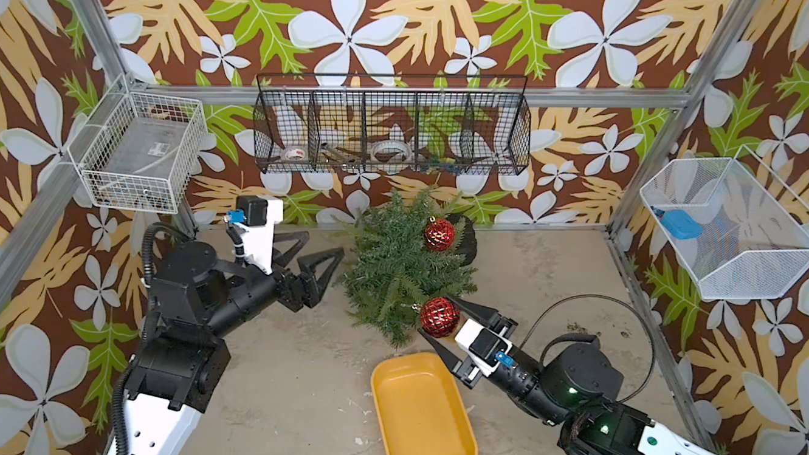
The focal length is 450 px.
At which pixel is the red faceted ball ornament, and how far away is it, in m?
(439, 235), 0.725 m
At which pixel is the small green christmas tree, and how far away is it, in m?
(408, 242), 0.752 m
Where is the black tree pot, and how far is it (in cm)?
(468, 239), 113.6 cm
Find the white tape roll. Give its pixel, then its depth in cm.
(387, 149), 100.5 cm
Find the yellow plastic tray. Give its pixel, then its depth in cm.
(410, 393), 91.6 cm
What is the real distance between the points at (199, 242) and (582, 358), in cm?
43.3
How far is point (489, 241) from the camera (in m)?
1.202
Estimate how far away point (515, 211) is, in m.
1.236
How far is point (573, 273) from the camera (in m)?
1.134
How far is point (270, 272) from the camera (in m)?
0.544
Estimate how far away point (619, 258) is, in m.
1.232
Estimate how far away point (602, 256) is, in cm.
118.3
